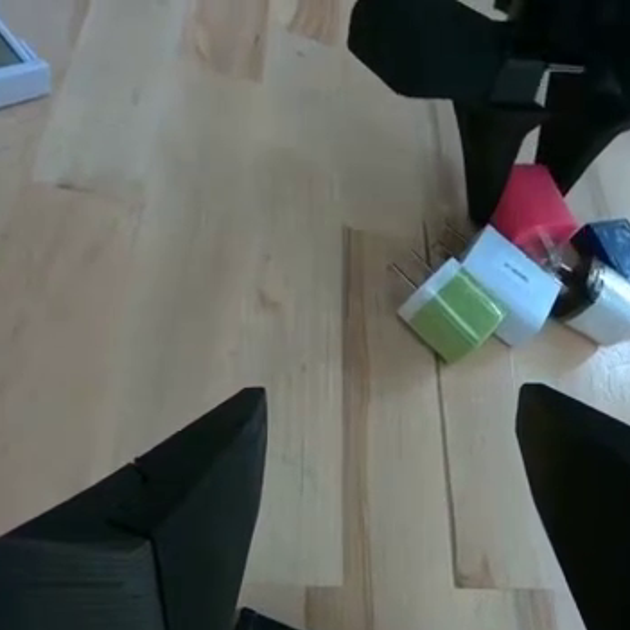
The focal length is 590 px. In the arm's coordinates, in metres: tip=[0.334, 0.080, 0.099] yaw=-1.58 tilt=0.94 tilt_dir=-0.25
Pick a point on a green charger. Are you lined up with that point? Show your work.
Green charger: pixel (451, 313)
Going straight down, the gripper lands at: (283, 532)
Error right in the image ≈ 0.060 m
Error up in the image ≈ 0.085 m
Image right, in the arm's axes = (cos(yaw), sin(yaw)) = (cos(-1.58), sin(-1.58)) = (-0.009, -1.000)
Image up, in the arm's axes = (-sin(yaw), cos(yaw)) = (1.000, -0.009)
Move = error right × image right + error up × image up = 0.060 × (-0.009, -1.000) + 0.085 × (1.000, -0.009) = (0.084, -0.061) m
Target = tip + move = (0.334, 0.080) + (0.084, -0.061) = (0.418, 0.019) m
Distance to move = √(0.084² + (-0.061)²) = 0.104 m
Lined up (within 0.02 m)? 0.104 ≥ 0.02, so no
